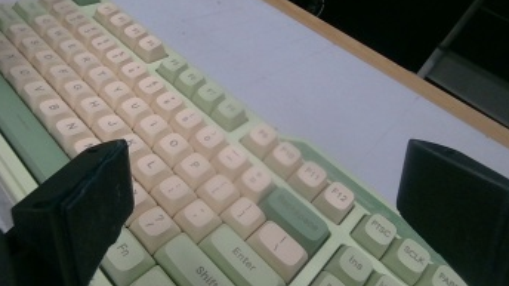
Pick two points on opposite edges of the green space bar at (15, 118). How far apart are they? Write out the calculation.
Real span: about 1.8 cm
Edges: (1, 130), (28, 108)
Span in the image = sqrt((28 - 1)^2 + (130 - 108)^2) = 35 px
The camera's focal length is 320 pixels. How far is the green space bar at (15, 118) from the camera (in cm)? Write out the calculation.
Depth = focal length * real span / span in the image = 320 * 1.8 / 35 = 16.5 cm
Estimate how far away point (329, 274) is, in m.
0.149
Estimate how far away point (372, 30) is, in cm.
164.5
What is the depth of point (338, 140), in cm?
27.5
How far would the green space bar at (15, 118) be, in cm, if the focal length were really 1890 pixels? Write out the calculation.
Depth = focal length * real span / span in the image = 1890 * 1.8 / 35 = 97.2 cm
